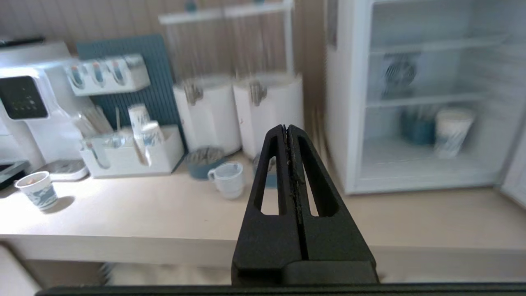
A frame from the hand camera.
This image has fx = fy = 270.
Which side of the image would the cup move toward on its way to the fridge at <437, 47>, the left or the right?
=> right
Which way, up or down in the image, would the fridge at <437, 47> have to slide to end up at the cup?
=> down
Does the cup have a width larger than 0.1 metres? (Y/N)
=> N
